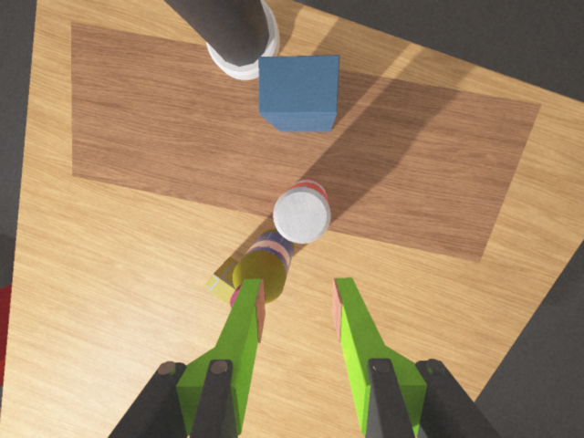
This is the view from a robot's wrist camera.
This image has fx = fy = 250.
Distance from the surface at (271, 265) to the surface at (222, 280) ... 4 inches
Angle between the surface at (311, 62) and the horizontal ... 0 deg
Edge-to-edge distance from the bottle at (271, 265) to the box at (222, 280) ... 1 inch
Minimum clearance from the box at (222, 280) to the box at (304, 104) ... 8 inches
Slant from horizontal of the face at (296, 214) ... 0 deg
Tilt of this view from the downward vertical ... 14 deg
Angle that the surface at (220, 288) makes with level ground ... 0 deg
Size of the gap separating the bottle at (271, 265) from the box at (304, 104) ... 5 inches
